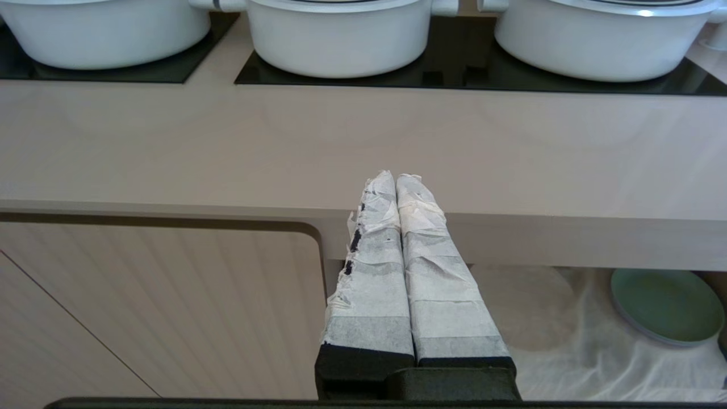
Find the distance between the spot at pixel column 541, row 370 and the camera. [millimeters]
Approximately 702 millimeters.
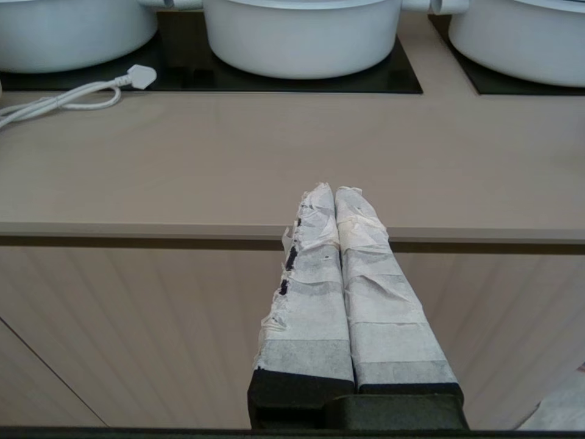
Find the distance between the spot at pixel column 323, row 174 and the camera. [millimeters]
Approximately 430 millimeters.
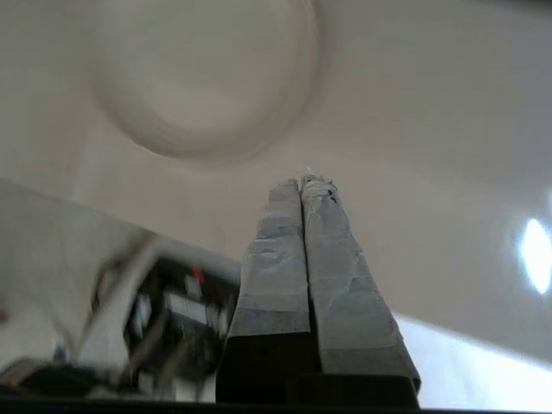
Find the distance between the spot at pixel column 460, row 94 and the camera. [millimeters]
Approximately 303 millimeters.
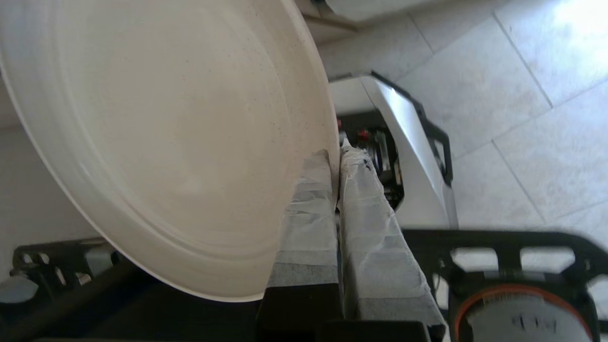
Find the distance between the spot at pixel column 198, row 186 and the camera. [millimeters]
Approximately 218 millimeters.
